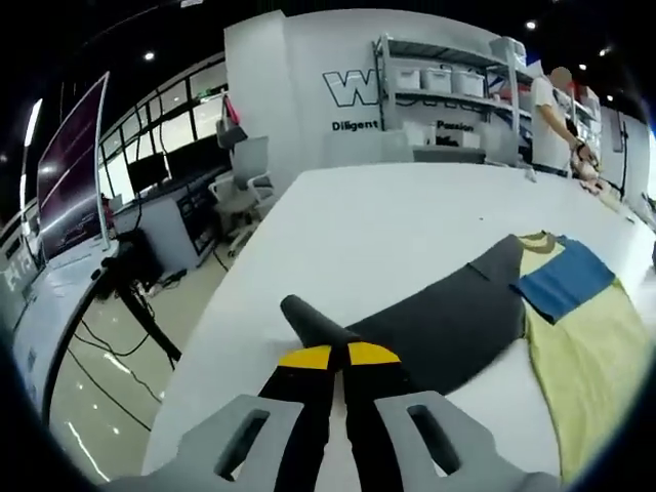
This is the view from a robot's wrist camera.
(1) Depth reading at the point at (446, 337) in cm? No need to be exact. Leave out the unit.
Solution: 18
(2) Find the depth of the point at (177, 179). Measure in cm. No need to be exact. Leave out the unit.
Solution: 188
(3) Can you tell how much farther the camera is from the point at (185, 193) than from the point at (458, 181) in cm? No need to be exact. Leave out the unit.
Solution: 89
